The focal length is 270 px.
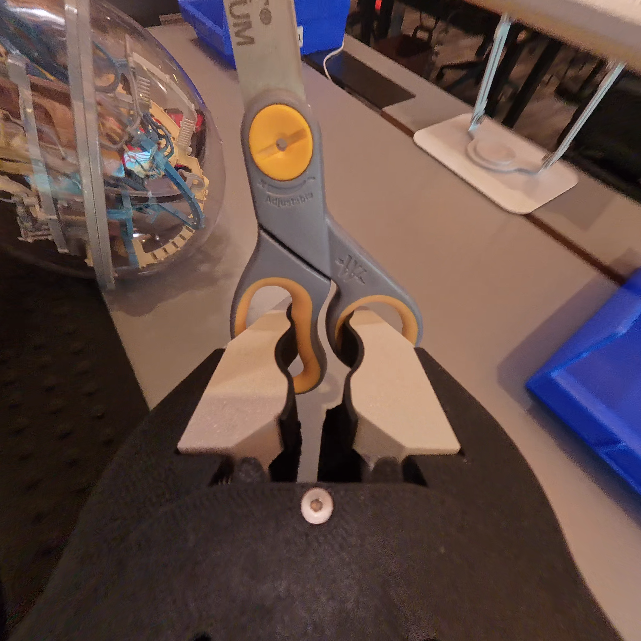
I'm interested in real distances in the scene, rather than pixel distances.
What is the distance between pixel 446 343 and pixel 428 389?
219 mm

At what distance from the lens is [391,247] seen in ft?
1.092

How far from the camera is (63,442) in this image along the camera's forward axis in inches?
7.70

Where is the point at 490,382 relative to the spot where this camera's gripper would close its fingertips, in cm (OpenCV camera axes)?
(16.3, 7.4, 10.5)

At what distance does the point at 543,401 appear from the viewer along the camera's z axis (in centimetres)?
23.5

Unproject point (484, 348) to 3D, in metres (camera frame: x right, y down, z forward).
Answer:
(0.168, 0.029, 0.275)

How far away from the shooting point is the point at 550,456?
23.0cm

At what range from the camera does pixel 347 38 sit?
63.8 centimetres

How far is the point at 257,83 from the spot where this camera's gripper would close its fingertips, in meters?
0.098

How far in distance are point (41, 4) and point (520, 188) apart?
51.1 cm

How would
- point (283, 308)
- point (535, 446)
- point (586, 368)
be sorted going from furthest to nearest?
point (586, 368)
point (535, 446)
point (283, 308)

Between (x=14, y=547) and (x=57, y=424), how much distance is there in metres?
0.072

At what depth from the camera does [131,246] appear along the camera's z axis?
221 millimetres

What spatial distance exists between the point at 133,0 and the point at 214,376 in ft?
3.112

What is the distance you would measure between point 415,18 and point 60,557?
3959mm

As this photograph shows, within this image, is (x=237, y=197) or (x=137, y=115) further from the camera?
(x=237, y=197)

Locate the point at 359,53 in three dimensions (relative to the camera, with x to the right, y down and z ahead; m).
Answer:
(0.086, -0.594, 0.600)

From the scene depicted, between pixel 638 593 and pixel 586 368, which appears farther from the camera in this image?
pixel 586 368

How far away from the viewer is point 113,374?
0.742 feet

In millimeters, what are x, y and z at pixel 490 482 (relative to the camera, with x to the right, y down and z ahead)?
(36, 34, 57)

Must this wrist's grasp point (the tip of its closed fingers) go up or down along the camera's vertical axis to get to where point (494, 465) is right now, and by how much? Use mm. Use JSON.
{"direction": "down", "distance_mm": 47}

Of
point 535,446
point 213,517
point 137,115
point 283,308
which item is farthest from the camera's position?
point 535,446

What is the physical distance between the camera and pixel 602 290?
0.319 m

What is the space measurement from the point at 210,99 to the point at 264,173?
0.558 m

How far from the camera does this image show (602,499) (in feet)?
0.711

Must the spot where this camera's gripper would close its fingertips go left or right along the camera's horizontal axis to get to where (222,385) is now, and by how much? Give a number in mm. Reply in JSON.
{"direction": "left", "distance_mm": 29}

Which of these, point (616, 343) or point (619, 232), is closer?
point (616, 343)
